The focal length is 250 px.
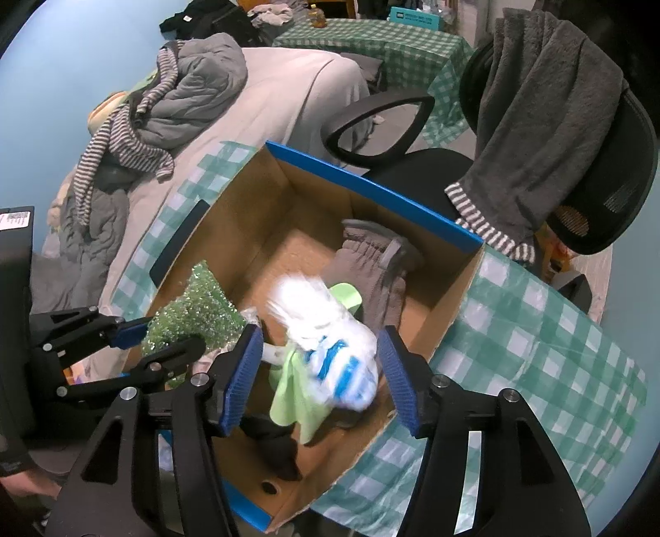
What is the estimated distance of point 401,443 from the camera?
22.1 cm

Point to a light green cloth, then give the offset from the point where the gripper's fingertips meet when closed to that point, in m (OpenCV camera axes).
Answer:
(296, 397), offset (-0.022, 0.083, 0.085)

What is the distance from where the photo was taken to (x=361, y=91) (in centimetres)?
94.2

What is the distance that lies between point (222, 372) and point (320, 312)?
0.113m

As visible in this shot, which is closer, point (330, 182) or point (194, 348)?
point (194, 348)

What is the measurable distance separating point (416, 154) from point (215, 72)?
787 mm

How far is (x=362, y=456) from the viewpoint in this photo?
22.6 cm

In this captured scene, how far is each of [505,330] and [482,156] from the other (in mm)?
418

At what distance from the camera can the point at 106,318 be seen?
5.20 inches

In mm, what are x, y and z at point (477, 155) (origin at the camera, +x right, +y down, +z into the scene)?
(367, -260, 470)

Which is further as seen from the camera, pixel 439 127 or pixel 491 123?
pixel 439 127

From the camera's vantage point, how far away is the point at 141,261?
0.370 m

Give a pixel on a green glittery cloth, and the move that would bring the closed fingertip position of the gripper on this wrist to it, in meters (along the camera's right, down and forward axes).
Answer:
(193, 310), offset (-0.083, -0.009, 0.020)

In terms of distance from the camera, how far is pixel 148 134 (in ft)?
2.369

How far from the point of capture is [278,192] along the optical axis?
294mm

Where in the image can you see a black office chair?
[611,164]

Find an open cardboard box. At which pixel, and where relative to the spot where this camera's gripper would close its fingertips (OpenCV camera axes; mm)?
[371, 185], offset (40, -102, 64)

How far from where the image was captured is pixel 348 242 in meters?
0.248

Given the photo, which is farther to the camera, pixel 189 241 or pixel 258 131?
pixel 258 131

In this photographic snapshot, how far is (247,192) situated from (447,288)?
0.743 ft

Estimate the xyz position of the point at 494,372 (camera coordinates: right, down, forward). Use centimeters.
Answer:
(19.6, 11.7, 21.7)
